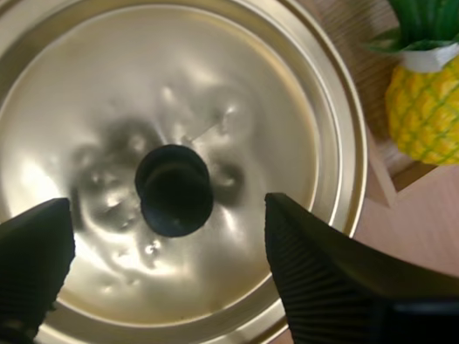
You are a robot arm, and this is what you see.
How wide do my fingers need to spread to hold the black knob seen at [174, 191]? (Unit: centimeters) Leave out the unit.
2.3
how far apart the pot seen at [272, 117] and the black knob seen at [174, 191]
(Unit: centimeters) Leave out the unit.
5.6
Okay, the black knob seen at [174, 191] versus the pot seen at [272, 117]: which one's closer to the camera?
black knob
